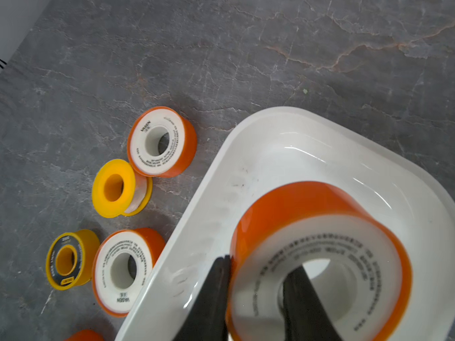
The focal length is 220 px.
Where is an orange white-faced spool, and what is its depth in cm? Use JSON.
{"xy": [159, 122], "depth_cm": 24.2}
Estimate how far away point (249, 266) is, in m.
0.07
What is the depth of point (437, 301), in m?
0.12
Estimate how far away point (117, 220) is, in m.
0.26
